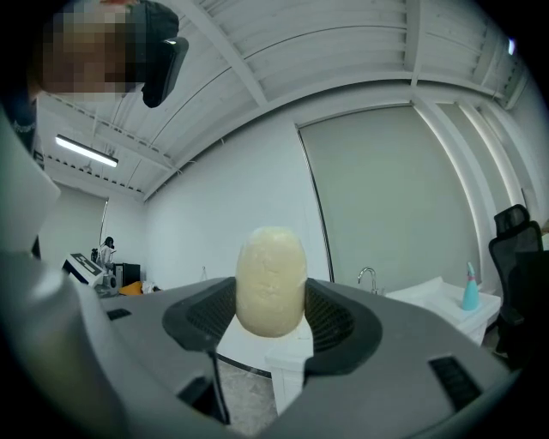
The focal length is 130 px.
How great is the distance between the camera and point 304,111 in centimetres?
116.0

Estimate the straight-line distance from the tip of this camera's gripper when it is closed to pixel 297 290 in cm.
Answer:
3.2

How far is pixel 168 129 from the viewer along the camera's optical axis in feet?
4.322

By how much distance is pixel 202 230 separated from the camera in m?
1.383

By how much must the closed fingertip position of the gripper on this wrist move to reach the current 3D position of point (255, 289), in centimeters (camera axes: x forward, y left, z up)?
(-2.3, 0.5, 0.3)

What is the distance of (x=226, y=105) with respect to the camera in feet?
4.020

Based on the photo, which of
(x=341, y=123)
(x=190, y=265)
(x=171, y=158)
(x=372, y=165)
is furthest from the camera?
(x=171, y=158)

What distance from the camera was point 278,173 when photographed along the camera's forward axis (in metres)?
1.107

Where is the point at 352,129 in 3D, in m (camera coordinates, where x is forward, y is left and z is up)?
(1.064, -0.822, 0.925)

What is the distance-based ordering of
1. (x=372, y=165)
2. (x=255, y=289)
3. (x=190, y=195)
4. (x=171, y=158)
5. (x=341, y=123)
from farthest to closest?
(x=171, y=158)
(x=190, y=195)
(x=341, y=123)
(x=372, y=165)
(x=255, y=289)

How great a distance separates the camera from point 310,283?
0.278ft

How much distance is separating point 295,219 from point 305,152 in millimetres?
719

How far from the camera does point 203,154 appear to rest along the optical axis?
1.784 m

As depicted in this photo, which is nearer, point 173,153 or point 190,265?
point 190,265

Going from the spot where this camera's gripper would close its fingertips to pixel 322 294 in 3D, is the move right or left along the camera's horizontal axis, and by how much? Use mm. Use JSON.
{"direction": "right", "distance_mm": 37}

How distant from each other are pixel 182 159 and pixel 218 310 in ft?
7.971

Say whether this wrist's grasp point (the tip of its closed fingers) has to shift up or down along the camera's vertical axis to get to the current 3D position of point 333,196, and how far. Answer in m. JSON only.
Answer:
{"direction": "up", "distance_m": 0.235}

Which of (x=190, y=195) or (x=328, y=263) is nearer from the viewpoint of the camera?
(x=328, y=263)

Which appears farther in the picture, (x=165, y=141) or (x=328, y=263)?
(x=165, y=141)

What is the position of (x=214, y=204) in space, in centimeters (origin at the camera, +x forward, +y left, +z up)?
(138.3, 66.5, 15.3)

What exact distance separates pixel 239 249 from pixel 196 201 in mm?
999

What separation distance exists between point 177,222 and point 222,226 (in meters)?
1.042

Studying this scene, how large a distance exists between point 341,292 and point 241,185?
130.3 centimetres

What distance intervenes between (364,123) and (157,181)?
3.634 meters

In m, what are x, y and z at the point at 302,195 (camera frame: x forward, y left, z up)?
(0.971, -0.226, 0.170)

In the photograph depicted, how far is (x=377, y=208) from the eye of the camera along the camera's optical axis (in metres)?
0.872

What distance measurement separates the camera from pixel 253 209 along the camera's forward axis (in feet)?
3.724
